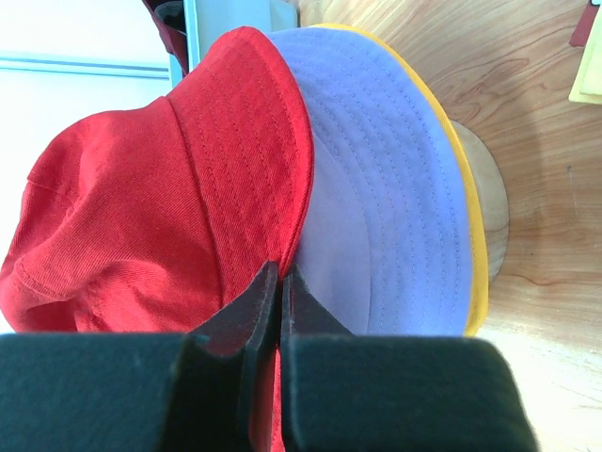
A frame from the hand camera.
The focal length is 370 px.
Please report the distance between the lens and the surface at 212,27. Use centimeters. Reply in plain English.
It's roughly 40.7 cm from the lens.
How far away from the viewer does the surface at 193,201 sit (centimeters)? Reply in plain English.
It's about 15.1 cm away.
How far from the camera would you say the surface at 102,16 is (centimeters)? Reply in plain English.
That's 71.1 cm.
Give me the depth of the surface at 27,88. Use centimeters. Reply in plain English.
Looks like 80.3 cm.
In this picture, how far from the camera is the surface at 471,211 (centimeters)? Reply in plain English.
Around 16.0 cm.
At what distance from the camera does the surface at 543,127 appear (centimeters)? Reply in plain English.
It's about 20.3 cm away.
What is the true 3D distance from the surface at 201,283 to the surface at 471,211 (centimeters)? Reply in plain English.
Close to 11.9 cm.
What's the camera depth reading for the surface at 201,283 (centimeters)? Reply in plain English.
I'd estimate 14.6 cm.
